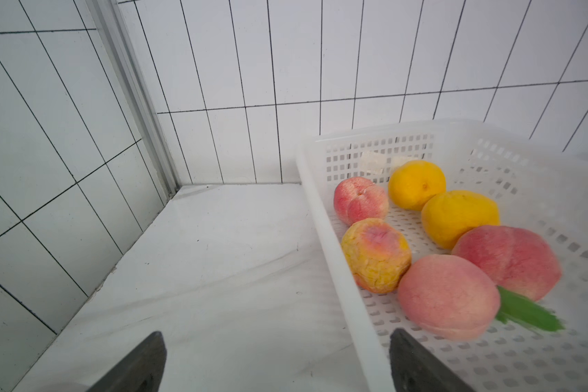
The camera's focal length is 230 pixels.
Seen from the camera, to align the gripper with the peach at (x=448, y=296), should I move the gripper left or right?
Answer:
right
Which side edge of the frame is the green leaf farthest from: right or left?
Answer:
left
